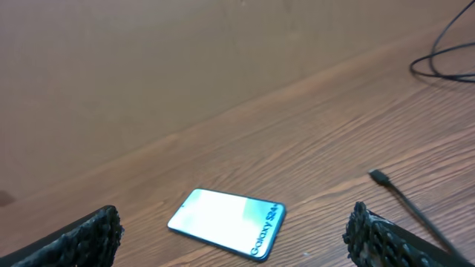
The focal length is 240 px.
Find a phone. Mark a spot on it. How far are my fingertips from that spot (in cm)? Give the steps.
Where the fingertips would meet: pixel (235, 219), depth ≈ 9.5 cm
Phone: pixel (231, 221), depth ≈ 30.4 cm
Ahead = object depth - fingertip depth = 30.4 - 9.5 = 20.9 cm
Right of the fingertips ≈ -0.7 cm
Down from the fingertips ≈ 7.7 cm
Total distance = √(ahead² + right² + down²) = √(20.9² + (-0.7)² + 7.7²) = 22.3 cm
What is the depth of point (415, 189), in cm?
26.5
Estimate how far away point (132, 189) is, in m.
0.47
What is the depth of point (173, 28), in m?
0.54
